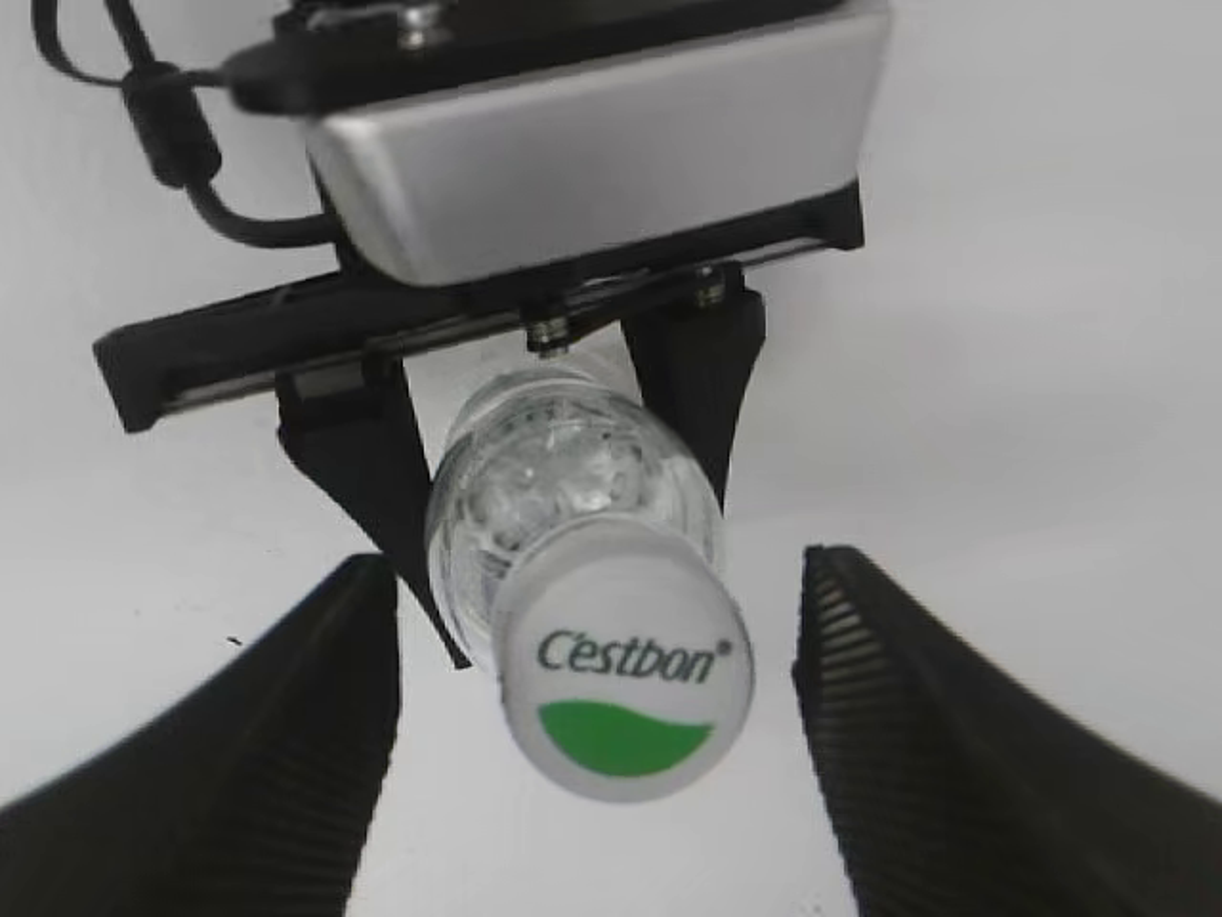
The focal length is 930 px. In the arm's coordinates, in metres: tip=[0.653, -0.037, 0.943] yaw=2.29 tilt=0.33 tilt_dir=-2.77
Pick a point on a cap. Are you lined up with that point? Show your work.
Cap: pixel (625, 669)
Spot straight below the gripper: (606, 620)
Offset right in the image ≈ 0.000 m
Offset up in the image ≈ 0.001 m
Image right, in the arm's axes = (cos(yaw), sin(yaw)) = (cos(2.29), sin(2.29)) = (-0.659, 0.752)
Image up, in the arm's axes = (-sin(yaw), cos(yaw)) = (-0.752, -0.659)
Move = offset right × image right + offset up × image up = 0.000 × (-0.659, 0.752) + 0.001 × (-0.752, -0.659) = (-0.001, -0.001) m
Goal = tip + move = (0.653, -0.037) + (-0.001, -0.001) = (0.652, -0.038) m
Length of the move = √((-0.001)² + (-0.001)²) = 0.001 m
Lined up (within 0.02 m)? 0.001 < 0.02, so yes
